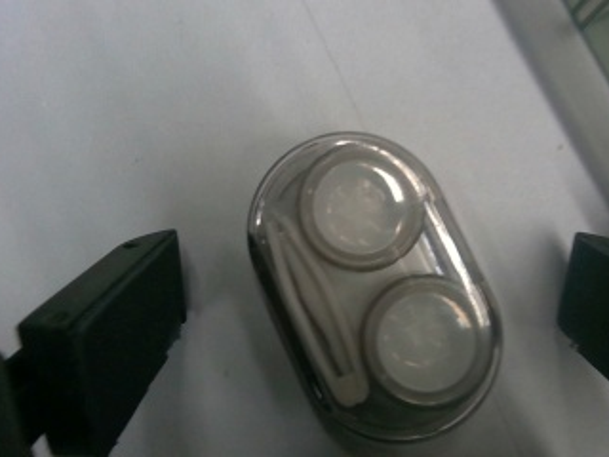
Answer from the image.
How long is it, the box at pixel (394, 271)? Round it. Answer in a sentence.
Answer: It measures roughly 6 cm.
Edge to edge, how wide is the box at pixel (394, 271)? Round it. Answer in a sentence.
Answer: I'd put it at 4 cm.
What depth does the camera see the box at pixel (394, 271) at? Round it. Tell me briefly.
Answer: Estimated at 8 cm.
